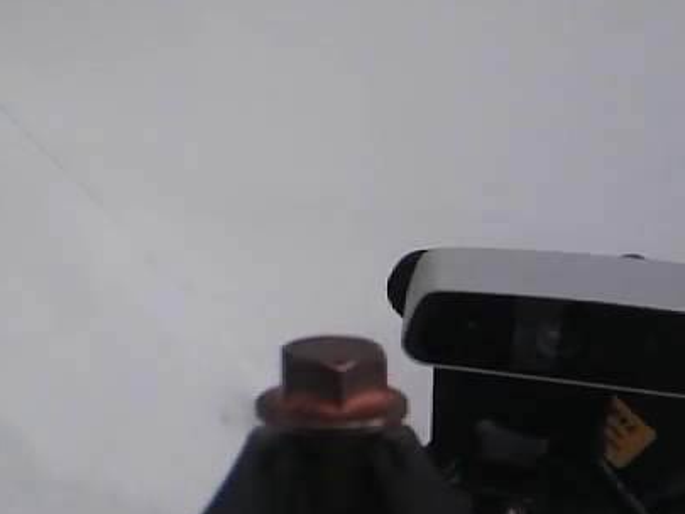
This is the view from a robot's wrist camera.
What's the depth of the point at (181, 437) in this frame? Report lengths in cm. Around 54.6 cm.
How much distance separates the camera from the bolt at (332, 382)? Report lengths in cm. Around 10.4 cm.
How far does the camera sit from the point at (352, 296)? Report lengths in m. Around 0.620 m.
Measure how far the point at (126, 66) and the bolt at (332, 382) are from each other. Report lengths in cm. Around 54.9 cm.
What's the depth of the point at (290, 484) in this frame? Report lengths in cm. Around 10.0 cm.
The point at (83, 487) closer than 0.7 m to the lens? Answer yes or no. Yes.
